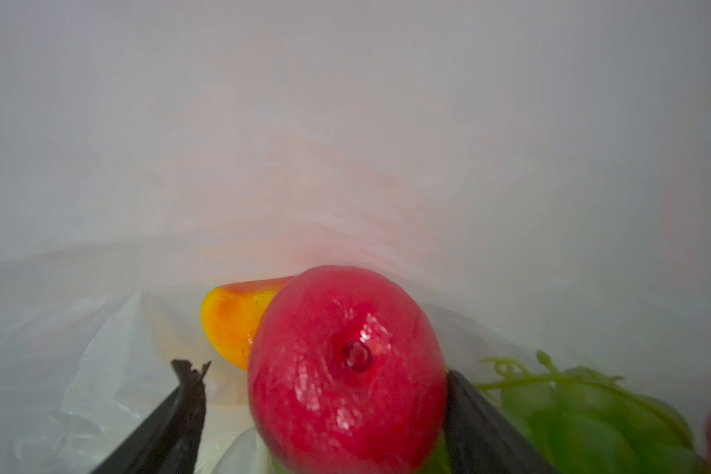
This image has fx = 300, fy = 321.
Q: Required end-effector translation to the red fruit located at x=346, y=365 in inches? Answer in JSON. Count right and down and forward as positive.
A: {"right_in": 0.2, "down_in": -0.8, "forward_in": -0.3}
